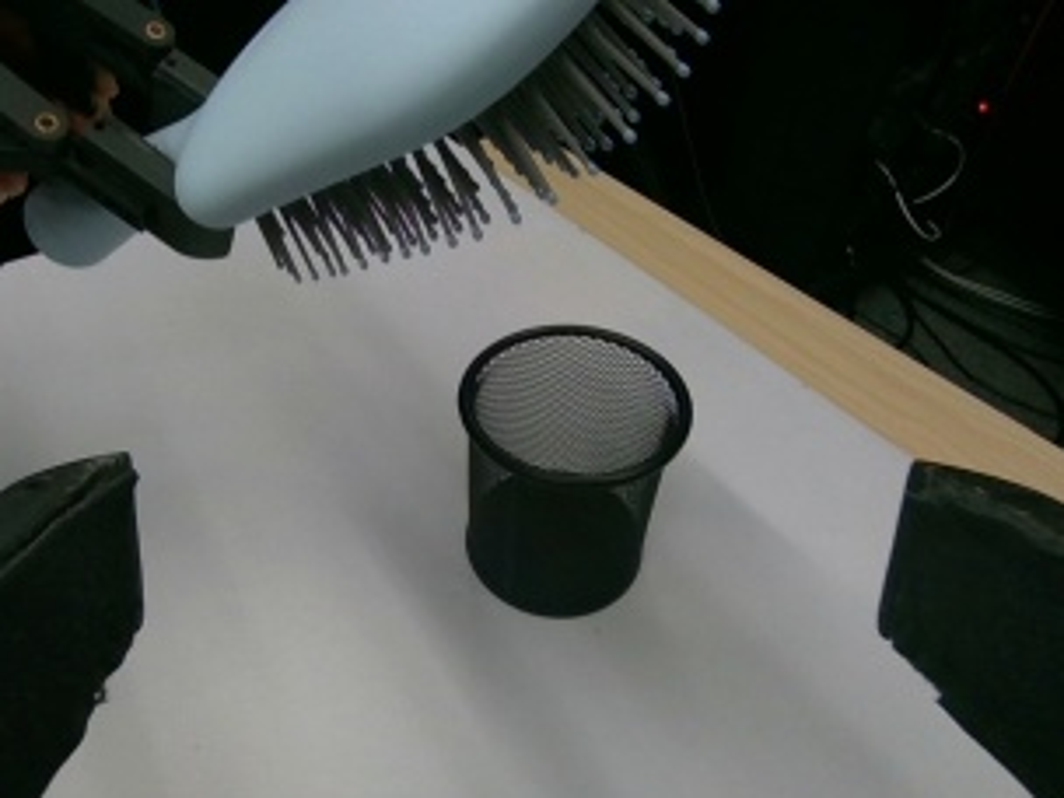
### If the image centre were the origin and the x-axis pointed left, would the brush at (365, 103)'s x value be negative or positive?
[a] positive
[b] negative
[a]

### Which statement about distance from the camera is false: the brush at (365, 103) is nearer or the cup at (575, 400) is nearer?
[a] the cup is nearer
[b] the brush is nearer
[a]

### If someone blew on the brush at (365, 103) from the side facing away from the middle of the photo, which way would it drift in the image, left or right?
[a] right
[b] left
[a]

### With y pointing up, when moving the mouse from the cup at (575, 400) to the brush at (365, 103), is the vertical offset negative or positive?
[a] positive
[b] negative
[a]

